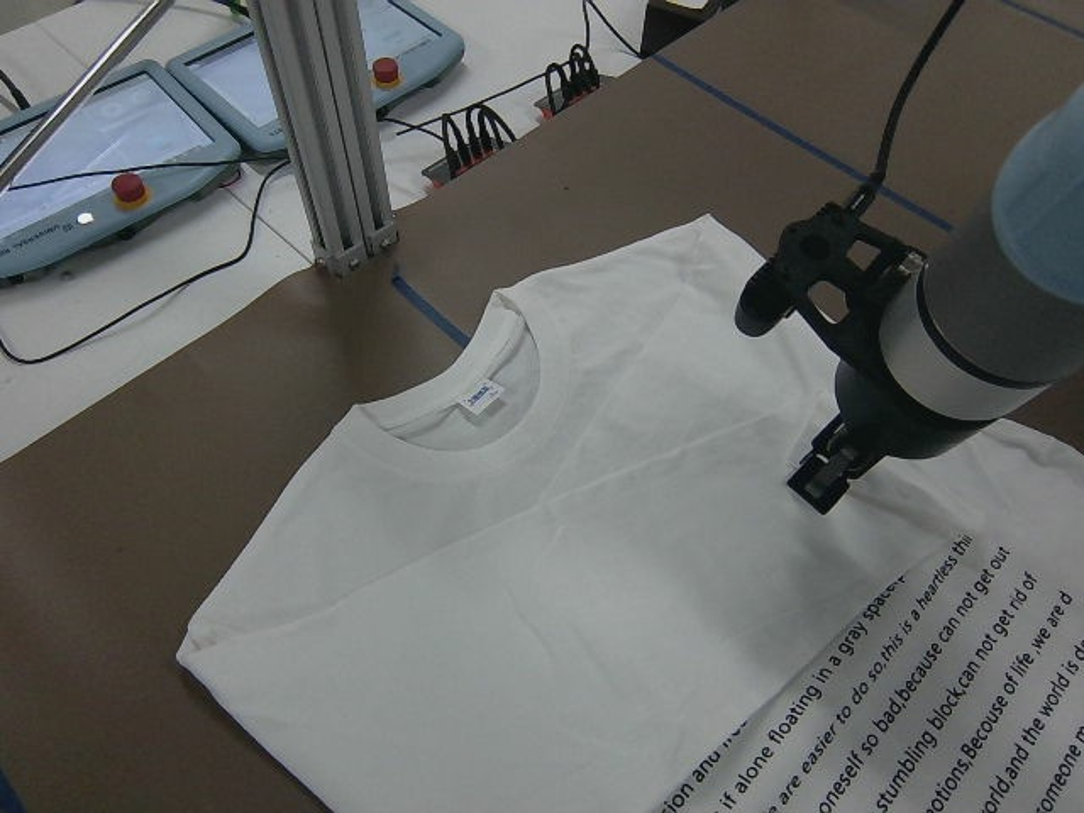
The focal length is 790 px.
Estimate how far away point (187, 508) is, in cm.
53.1
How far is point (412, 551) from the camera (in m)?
0.518
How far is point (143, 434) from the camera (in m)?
0.563
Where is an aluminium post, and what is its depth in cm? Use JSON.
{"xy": [329, 138], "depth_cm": 55.4}
